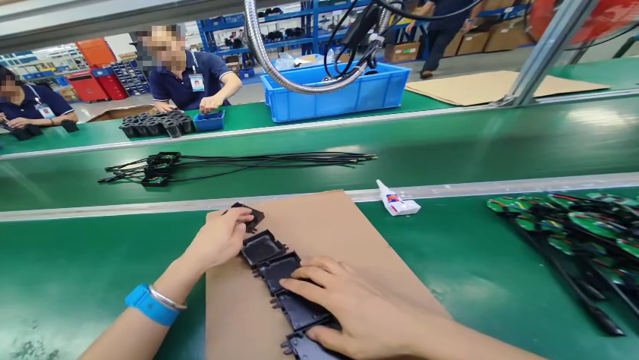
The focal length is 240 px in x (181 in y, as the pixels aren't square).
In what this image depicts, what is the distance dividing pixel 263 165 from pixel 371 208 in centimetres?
29.4

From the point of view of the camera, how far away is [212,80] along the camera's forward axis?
104.3 centimetres

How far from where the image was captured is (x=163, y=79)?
101.7 centimetres

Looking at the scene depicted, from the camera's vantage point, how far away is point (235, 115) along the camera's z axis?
1030 mm

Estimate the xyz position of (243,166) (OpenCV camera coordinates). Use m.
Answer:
(-0.205, -0.045, 0.629)

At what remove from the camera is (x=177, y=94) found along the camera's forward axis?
108.9 cm

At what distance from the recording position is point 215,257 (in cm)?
30.7

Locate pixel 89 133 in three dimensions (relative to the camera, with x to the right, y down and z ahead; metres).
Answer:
(-1.405, -0.369, 1.084)

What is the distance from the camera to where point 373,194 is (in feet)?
1.797

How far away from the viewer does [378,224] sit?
0.484 m

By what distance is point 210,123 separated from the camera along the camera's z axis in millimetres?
821

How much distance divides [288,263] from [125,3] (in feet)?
1.704

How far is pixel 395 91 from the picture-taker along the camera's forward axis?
0.922 meters

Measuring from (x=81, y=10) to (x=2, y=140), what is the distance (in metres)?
1.470

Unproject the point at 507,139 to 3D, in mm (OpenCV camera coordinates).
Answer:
(650, -208, 1117)

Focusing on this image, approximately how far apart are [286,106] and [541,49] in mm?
688
